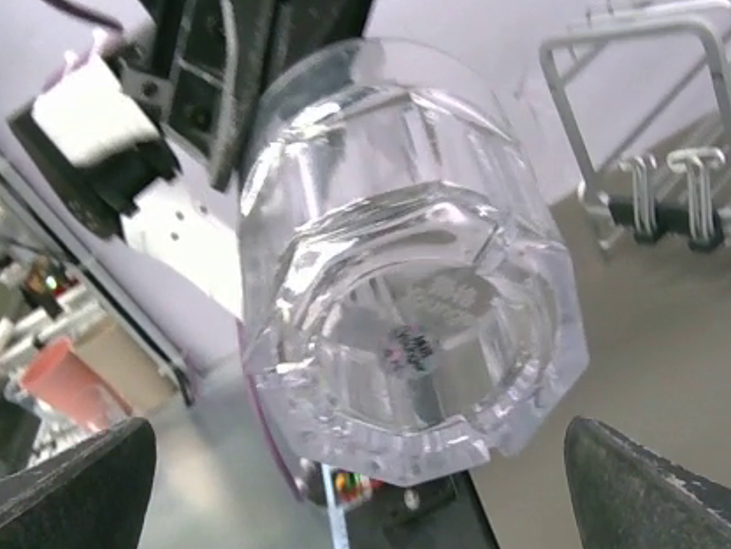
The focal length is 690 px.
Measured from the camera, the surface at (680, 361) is five hundred sixty-one millimetres away.
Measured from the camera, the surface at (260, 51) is two hundred four millimetres away.
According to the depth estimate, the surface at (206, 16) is two hundred forty-one millimetres from the camera.
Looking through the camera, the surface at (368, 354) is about one hundred thirty-two millimetres away.
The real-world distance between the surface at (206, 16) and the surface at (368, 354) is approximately one hundred fifty-nine millimetres.
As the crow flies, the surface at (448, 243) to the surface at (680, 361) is five hundred eleven millimetres.
